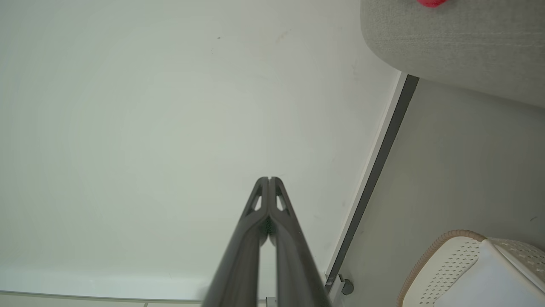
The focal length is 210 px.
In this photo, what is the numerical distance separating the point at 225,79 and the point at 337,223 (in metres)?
0.716

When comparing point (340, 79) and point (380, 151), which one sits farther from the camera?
point (380, 151)

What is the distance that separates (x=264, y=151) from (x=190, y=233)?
1.623ft

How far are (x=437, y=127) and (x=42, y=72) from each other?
1.094m

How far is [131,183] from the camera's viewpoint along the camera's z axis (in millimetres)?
737

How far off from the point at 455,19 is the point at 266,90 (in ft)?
1.577

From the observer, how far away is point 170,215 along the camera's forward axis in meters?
0.825

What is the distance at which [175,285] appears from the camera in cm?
106.7

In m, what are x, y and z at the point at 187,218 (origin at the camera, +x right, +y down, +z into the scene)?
(-0.340, 0.193, 0.838)

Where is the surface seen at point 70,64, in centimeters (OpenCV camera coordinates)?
(-54.3, -28.6, 53.1)

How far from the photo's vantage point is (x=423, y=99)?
59.4cm

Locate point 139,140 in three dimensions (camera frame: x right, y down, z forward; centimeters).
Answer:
(-42.1, -9.5, 65.8)

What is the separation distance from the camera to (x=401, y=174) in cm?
67.5

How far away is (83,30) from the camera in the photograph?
49.6 cm

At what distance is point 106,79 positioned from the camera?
22.04 inches

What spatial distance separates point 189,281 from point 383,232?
3.107ft

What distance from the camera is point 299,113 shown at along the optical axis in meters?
0.645

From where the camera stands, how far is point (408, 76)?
59.6cm

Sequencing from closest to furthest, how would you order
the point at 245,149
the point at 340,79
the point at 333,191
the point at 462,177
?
the point at 462,177, the point at 340,79, the point at 245,149, the point at 333,191

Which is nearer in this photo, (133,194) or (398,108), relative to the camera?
(398,108)

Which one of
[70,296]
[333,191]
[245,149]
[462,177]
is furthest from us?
[70,296]

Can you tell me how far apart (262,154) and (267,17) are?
1.266ft

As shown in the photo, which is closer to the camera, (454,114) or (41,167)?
(454,114)
